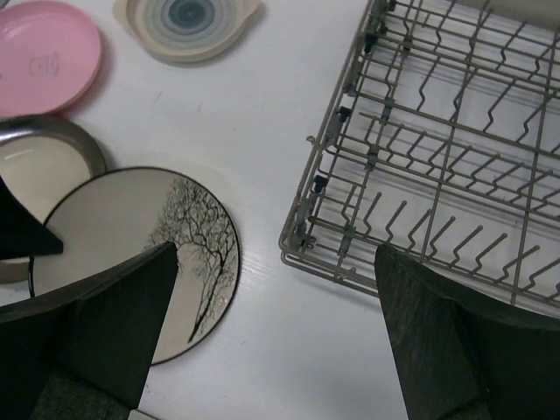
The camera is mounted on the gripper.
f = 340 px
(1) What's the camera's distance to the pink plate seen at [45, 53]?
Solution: Approximately 0.514 m
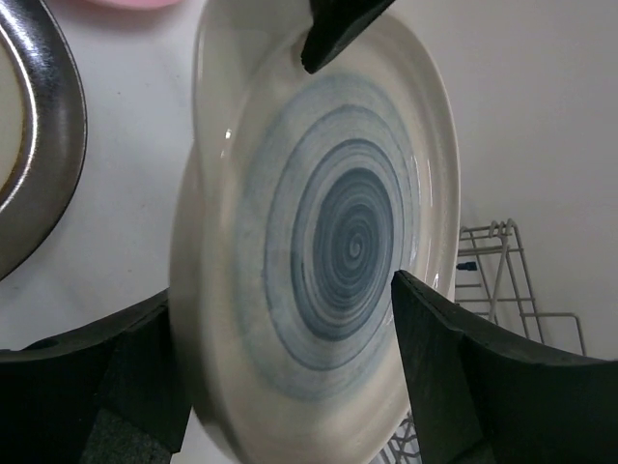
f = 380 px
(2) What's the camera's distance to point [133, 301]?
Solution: Approximately 0.254 m
